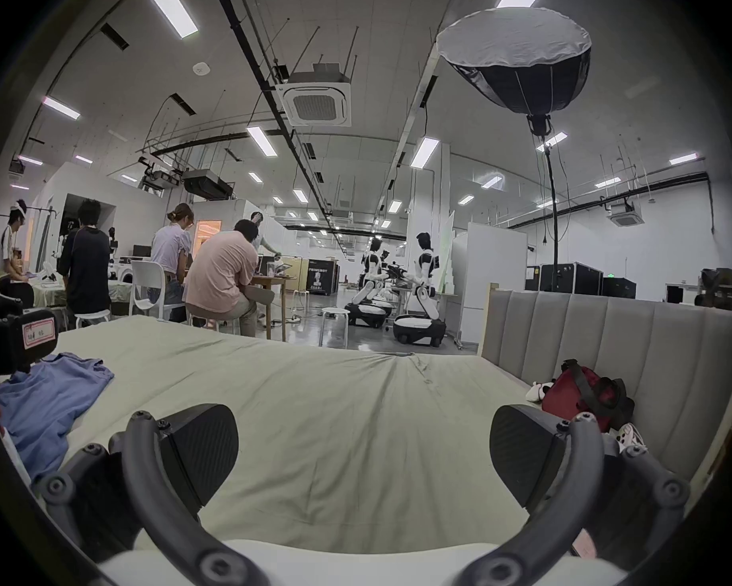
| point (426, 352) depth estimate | 2649 mm |
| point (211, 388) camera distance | 471 mm |
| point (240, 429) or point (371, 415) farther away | point (371, 415) |
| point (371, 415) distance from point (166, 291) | 1768 mm |
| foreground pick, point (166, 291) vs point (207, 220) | point (166, 291) |
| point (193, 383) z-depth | 463 mm |
